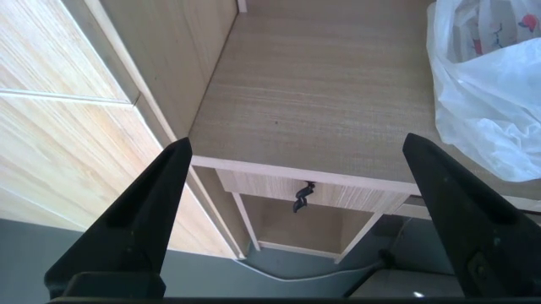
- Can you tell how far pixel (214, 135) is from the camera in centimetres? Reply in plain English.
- The distance between the lens and pixel (214, 135) is 37.8 centimeters.
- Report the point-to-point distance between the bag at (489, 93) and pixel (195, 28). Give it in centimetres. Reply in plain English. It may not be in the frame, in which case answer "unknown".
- The distance separating the bag at (489, 93) and pixel (195, 28) is roughly 36.6 centimeters.
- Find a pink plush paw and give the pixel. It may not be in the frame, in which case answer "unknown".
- unknown
